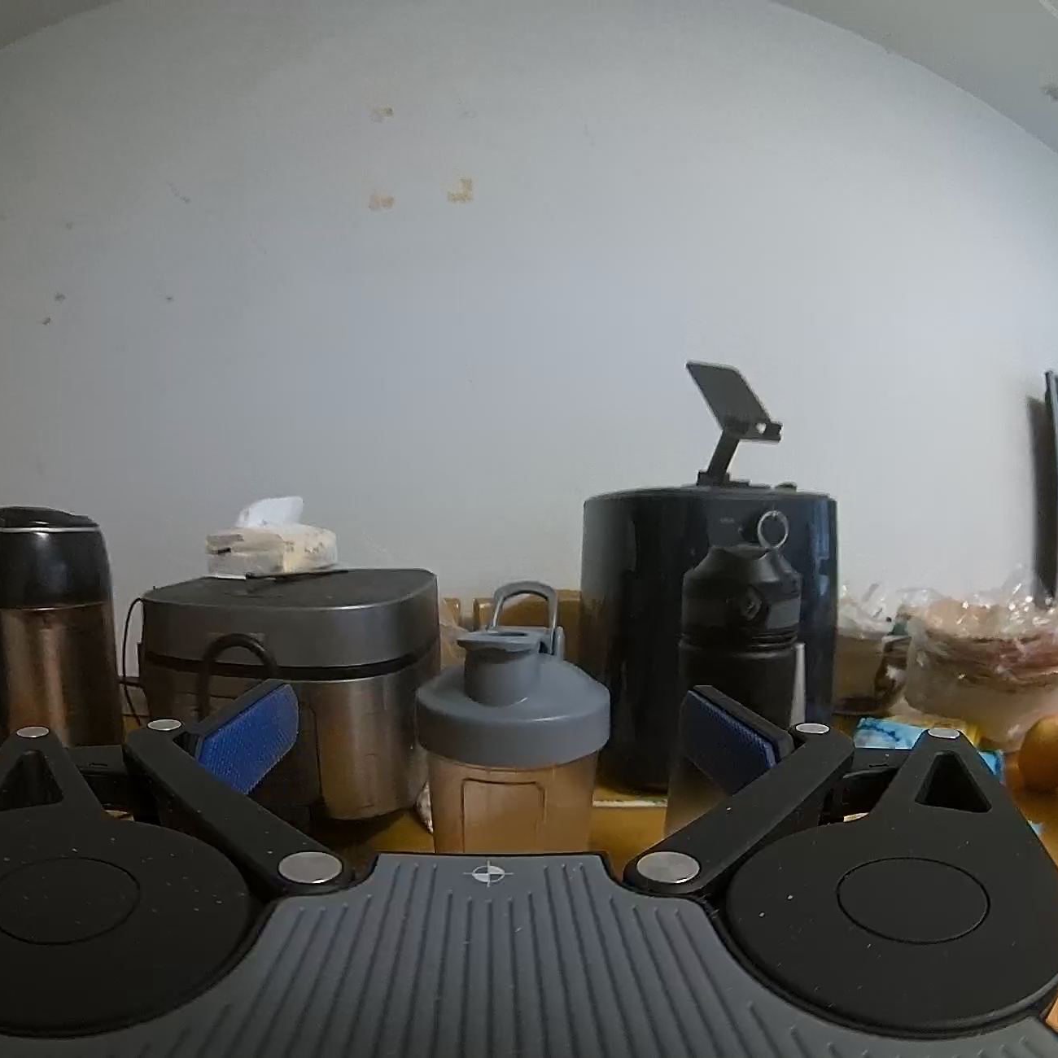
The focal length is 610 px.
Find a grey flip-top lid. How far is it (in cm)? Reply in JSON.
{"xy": [516, 706], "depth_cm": 25.4}
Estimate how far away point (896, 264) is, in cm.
98.1
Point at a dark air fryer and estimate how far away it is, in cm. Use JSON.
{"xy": [643, 538], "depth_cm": 55.1}
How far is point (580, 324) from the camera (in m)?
0.944
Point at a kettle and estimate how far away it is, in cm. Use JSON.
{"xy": [37, 570], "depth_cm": 42.4}
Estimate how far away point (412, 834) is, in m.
0.469
